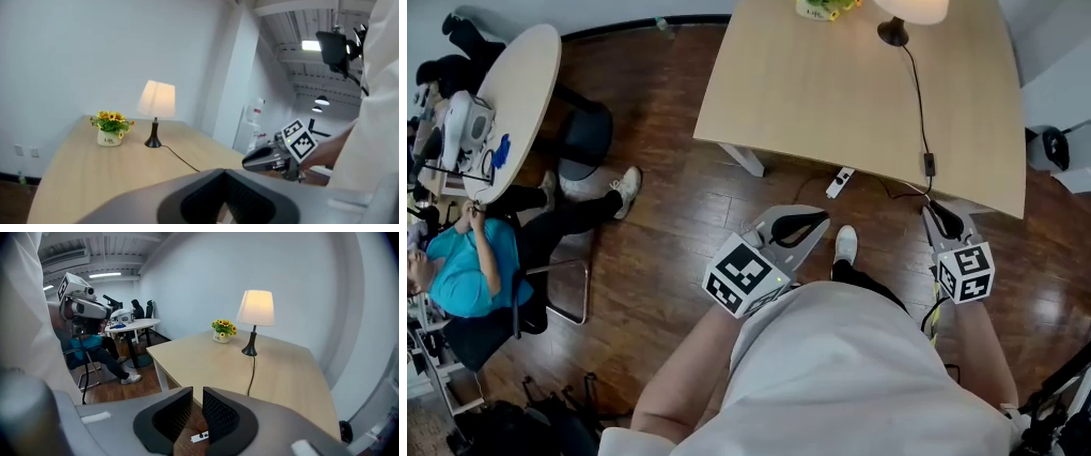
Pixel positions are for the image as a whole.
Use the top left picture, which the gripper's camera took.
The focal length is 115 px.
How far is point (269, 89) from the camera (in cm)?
292.9
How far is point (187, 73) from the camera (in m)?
1.208
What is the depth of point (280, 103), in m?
3.792
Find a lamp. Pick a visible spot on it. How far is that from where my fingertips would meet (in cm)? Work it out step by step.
Where the fingertips would meet: at (225, 166), depth ≈ 11.0 cm
Lamp: at (156, 99), depth ≈ 50.4 cm
Forward = object depth - fingertip depth = 50.4 - 11.0 = 39.4 cm
Right of the fingertips ≈ -28.9 cm
Down from the fingertips ≈ -11.5 cm
Total distance = √(forward² + right² + down²) = √(39.4² + (-28.9)² + (-11.5)²) = 50.2 cm
